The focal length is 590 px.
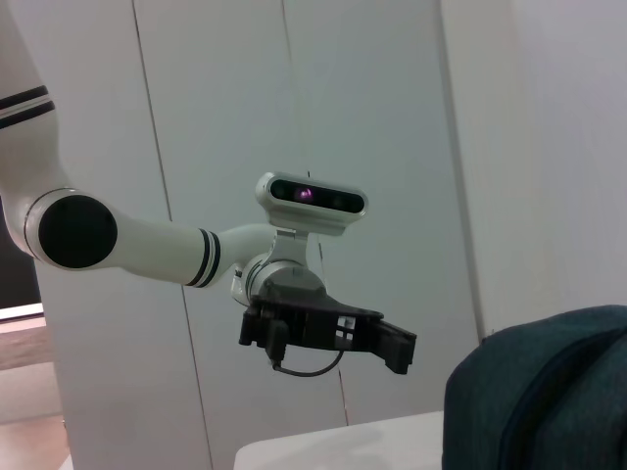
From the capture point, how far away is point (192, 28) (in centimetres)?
144.5

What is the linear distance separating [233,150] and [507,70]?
699 millimetres

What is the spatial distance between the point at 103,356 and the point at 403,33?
110.2cm

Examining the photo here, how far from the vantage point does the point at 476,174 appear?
1.30 meters

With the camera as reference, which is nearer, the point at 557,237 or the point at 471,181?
the point at 557,237

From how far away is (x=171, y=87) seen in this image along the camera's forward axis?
1.47 m

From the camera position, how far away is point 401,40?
4.631ft

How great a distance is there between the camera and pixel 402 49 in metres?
1.41

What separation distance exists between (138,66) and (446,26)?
0.74m

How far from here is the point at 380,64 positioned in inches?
56.04

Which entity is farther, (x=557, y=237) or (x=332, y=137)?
(x=332, y=137)

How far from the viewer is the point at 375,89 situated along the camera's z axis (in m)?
1.43

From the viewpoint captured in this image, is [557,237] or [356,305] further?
[356,305]

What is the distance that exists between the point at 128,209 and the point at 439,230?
0.78 meters

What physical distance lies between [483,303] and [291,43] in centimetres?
77.0

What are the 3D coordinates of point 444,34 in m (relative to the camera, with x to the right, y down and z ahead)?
(0.287, -0.469, 1.385)

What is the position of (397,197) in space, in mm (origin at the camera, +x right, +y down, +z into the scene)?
(189, -97, 1458)

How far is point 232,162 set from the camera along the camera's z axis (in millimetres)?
1482

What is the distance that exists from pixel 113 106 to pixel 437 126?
79.8 centimetres

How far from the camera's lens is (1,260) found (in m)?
2.75

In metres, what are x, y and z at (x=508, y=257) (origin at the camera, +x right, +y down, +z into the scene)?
(0.373, 0.040, 1.177)
